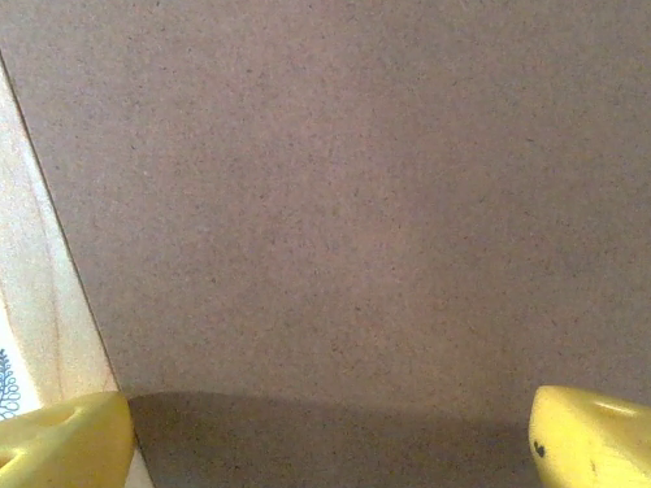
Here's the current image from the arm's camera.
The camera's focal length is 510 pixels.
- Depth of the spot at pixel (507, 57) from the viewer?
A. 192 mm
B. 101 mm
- B
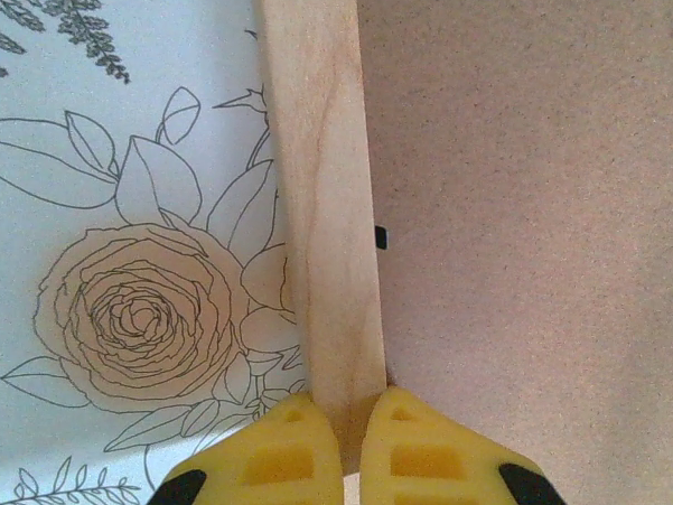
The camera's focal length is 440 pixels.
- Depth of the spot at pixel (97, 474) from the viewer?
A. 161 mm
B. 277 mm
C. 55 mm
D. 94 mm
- D
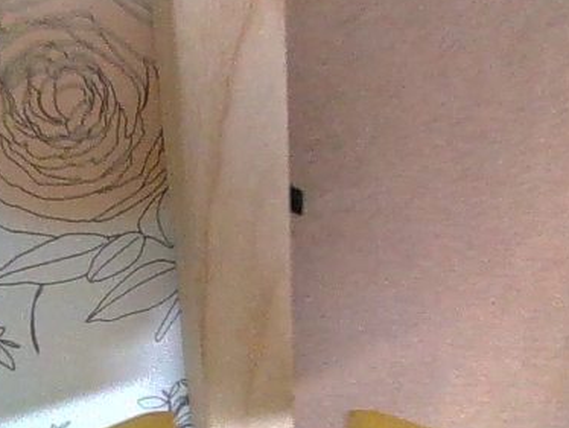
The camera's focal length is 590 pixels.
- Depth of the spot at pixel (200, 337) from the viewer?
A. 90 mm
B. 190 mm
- A
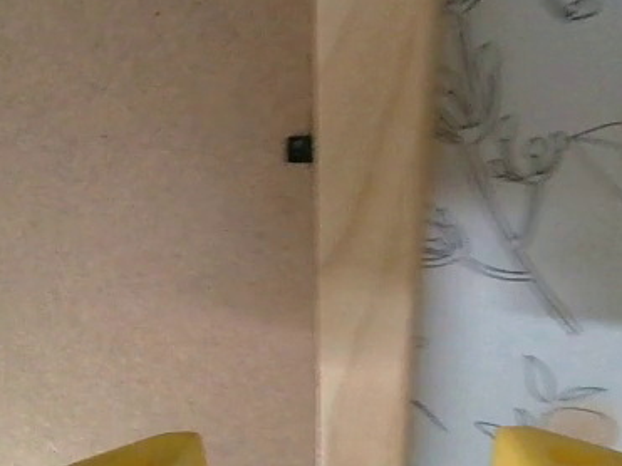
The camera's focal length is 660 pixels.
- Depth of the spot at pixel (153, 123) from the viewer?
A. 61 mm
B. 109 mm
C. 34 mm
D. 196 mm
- B
